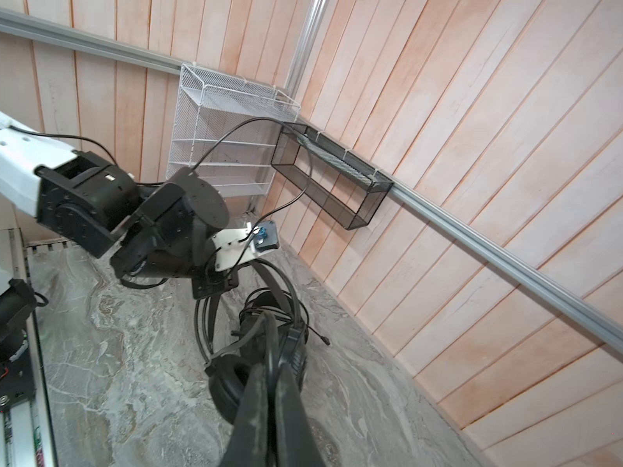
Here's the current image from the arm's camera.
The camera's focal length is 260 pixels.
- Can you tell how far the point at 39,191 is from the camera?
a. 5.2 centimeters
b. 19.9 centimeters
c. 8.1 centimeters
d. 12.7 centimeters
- b.
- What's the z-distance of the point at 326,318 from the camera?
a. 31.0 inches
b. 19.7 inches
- a.
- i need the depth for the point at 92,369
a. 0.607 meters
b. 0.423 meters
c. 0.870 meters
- b.
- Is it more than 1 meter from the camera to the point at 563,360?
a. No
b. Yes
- a.
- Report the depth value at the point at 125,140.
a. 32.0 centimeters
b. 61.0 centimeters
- b.
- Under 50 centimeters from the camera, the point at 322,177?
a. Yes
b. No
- b.
